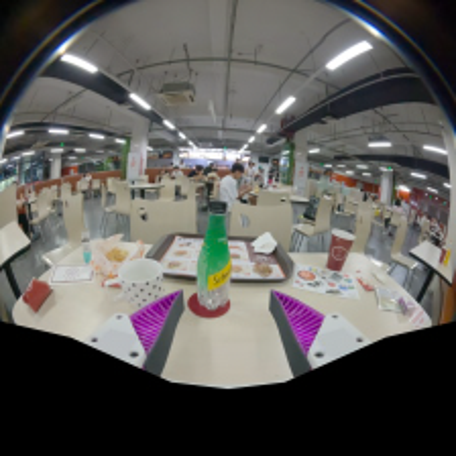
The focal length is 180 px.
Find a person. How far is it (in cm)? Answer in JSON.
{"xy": [229, 190], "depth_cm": 252.5}
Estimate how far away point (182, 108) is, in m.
4.82
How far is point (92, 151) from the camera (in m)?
5.78
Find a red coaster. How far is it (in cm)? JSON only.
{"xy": [208, 312], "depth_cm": 32.0}
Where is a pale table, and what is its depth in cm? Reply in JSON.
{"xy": [229, 343], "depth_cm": 25.4}
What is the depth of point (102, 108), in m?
3.44
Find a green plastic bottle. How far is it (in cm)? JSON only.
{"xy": [214, 255], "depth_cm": 27.4}
